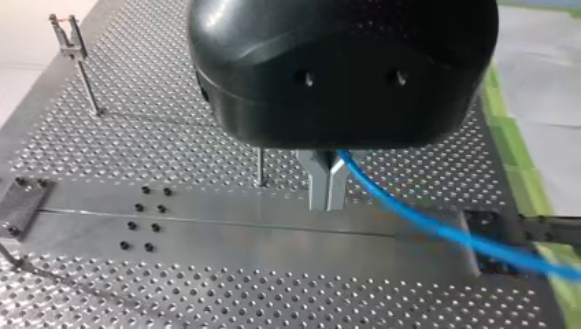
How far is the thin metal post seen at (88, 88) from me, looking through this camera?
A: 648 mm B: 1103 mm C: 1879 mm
A
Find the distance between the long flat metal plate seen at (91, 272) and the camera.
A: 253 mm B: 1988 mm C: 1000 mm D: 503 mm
D
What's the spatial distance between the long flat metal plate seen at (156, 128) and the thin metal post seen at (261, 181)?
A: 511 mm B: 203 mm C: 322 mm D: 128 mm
B
